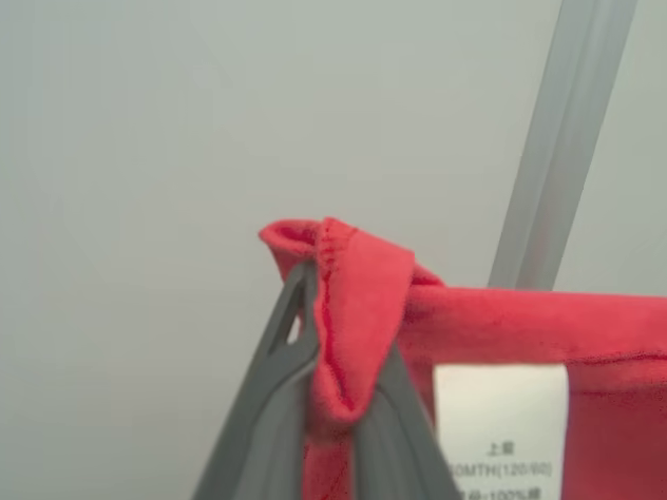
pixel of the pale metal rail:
<572, 87>
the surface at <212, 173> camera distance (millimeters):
313
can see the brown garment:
nope
